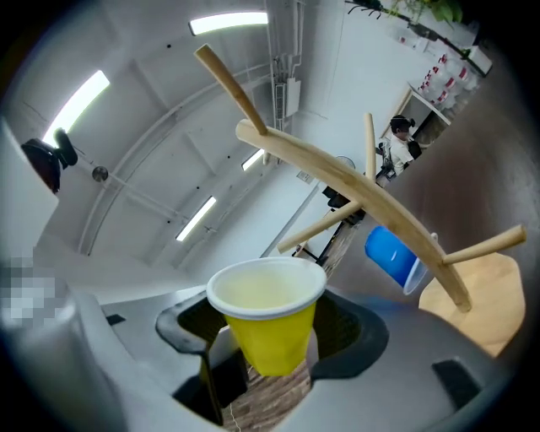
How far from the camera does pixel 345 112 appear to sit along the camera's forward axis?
2.137 meters

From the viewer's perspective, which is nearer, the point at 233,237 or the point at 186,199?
the point at 186,199

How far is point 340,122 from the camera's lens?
242.8 centimetres

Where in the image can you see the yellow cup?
(268, 325)

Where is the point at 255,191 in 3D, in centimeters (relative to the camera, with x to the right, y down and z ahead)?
(-47.6, -100.6, 408.7)

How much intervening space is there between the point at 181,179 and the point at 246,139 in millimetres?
2957

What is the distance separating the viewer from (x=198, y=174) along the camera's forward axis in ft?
8.344

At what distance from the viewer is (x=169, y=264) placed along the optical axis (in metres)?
3.070

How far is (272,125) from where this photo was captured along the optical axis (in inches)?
127.20

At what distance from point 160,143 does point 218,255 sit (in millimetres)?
3145

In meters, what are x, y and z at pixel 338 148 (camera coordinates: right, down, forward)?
(1.963, -2.103, 3.079)

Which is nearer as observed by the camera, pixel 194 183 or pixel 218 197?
pixel 194 183

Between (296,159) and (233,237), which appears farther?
(233,237)

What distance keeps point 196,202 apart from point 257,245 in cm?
201.4

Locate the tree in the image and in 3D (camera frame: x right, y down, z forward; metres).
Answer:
(355, 198), at (0.059, -0.016, 0.077)

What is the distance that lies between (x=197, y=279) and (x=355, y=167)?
5.830 metres

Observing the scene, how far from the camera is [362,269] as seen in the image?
1.134 feet

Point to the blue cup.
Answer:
(395, 256)

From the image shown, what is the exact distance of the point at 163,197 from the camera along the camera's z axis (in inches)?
84.74

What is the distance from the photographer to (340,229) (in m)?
3.638
